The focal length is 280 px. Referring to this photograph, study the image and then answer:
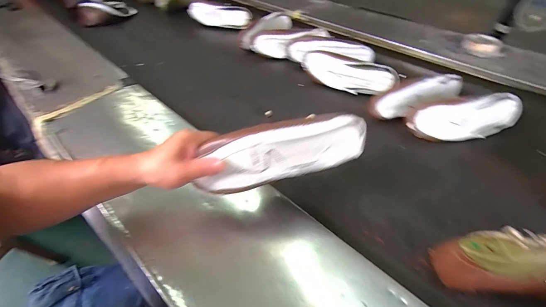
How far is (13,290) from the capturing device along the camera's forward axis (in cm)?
99.0

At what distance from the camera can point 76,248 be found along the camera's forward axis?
1101mm

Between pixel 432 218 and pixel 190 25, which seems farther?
pixel 190 25

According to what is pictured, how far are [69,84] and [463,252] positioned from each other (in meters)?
0.957

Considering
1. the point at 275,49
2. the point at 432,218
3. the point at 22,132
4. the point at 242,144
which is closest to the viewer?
the point at 242,144

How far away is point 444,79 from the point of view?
0.628 m

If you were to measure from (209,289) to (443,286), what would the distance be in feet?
1.077

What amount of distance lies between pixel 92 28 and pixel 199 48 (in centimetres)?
42.5

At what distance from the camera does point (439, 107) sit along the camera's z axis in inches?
22.06

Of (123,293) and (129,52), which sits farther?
(129,52)

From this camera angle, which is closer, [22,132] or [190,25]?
[190,25]

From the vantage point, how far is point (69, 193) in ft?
1.185

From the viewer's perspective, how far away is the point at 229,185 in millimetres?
380

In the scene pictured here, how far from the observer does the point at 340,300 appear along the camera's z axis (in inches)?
13.69

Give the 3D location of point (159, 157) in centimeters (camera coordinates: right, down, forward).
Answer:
(-14.8, 0.6, 36.1)

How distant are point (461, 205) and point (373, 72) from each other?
0.373 m

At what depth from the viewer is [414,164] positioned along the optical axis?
58.2cm

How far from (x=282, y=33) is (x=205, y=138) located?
0.598 m

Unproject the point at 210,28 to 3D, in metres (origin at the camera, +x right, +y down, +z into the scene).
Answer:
(-0.240, -0.480, 1.063)

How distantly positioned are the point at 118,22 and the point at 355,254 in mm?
1266

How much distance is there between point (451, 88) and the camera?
2.082ft

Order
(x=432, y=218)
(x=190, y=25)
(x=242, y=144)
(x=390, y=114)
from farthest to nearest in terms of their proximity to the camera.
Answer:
(x=190, y=25)
(x=390, y=114)
(x=432, y=218)
(x=242, y=144)

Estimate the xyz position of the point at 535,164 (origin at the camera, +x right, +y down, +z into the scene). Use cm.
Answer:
(52.3, 2.1, 55.3)
